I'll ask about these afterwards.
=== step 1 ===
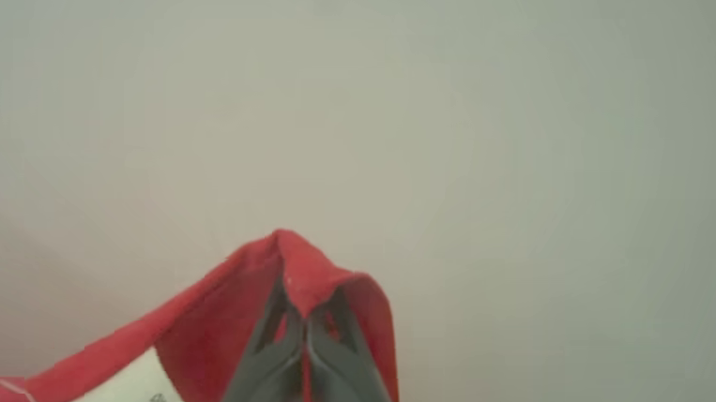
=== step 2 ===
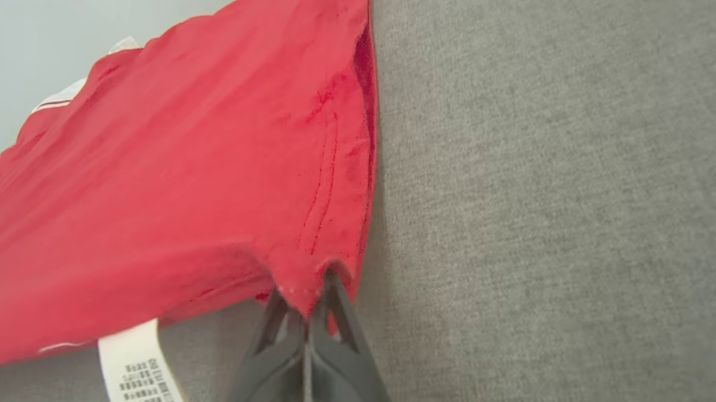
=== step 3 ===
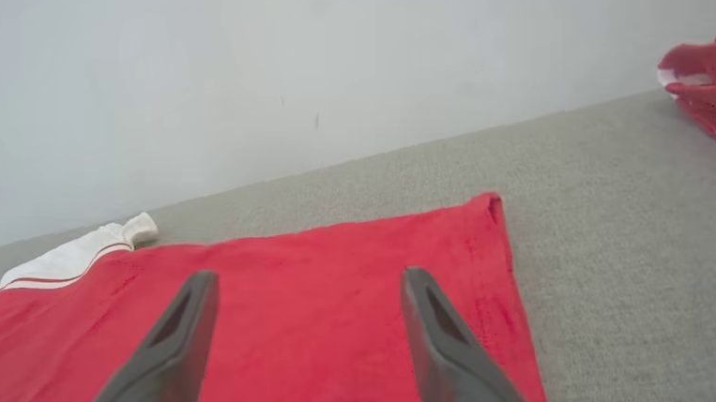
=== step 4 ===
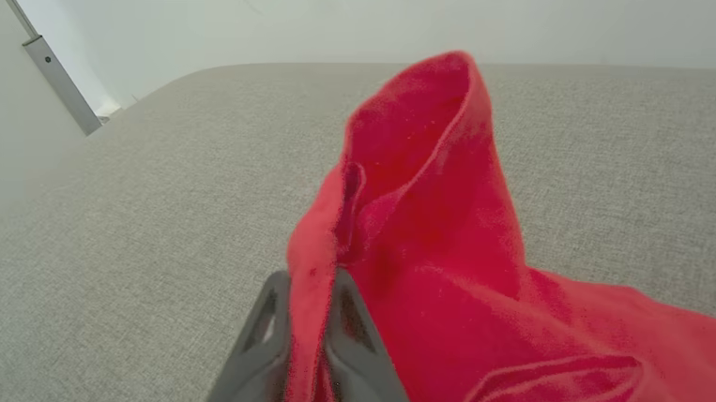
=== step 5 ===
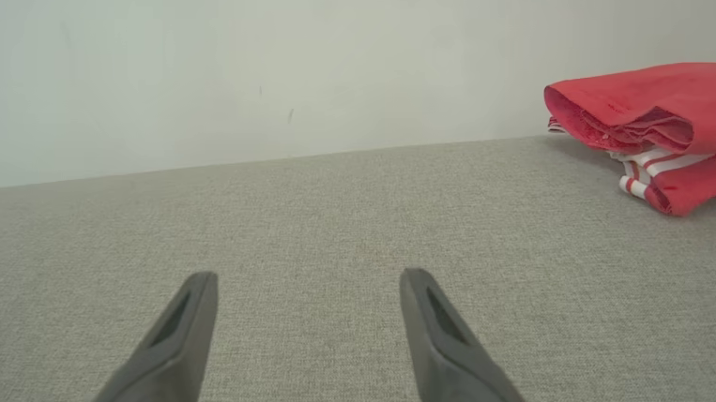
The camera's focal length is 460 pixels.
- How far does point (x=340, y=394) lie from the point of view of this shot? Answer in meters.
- 0.188 m.
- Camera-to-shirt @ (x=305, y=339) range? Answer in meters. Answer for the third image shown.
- 0.226 m.
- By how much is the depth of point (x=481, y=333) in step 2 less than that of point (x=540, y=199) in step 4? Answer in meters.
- 0.086 m.
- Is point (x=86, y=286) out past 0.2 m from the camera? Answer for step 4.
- Yes.
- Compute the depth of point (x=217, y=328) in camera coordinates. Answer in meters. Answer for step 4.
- 0.195 m.
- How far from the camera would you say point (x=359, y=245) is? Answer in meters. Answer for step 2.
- 0.150 m.
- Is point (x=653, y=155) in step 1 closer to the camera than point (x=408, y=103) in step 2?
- No.
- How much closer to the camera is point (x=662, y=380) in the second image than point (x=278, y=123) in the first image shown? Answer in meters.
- 0.176 m.
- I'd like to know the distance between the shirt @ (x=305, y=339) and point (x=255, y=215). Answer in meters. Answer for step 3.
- 0.177 m.
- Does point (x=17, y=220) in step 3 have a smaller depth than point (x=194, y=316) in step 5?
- No.
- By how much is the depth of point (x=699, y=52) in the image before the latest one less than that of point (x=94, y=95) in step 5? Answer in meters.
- 0.173 m.
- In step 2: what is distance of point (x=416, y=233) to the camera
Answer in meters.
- 0.149 m.
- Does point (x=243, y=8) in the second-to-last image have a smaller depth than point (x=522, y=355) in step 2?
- No.
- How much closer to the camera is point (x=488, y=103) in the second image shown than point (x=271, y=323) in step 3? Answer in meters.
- 0.074 m.
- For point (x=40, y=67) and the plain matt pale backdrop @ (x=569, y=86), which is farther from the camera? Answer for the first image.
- Point (x=40, y=67).
